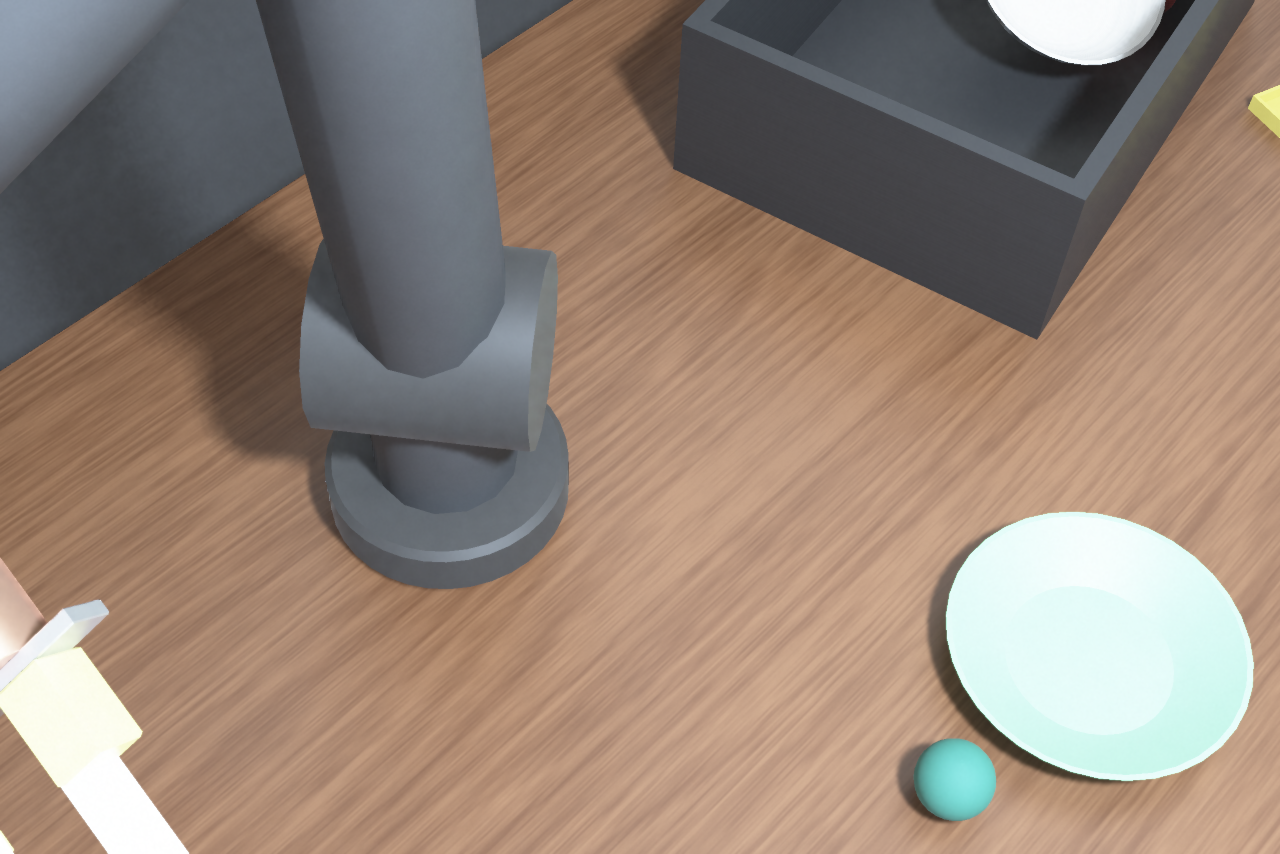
[request] Report the depth value at the spot at (943, 102). Tell me briefly.
[reply] It's 1135 mm away.
[request] Estimate depth: the spot at (945, 48). Tell me briefly.
[reply] Its depth is about 1168 mm.
[request] Checking: how far is the ball at pixel (954, 779) from my camera right now? Tell me briefly.
[reply] 800 mm or so.
[request] Find the depth of the plate at pixel (1099, 646). Tell me briefly.
[reply] Close to 885 mm.
[request] Could you figure out which of the spot at (1012, 125) and the spot at (1085, 662) is farther away? Tell me briefly.
[reply] I'd go with the spot at (1012, 125).
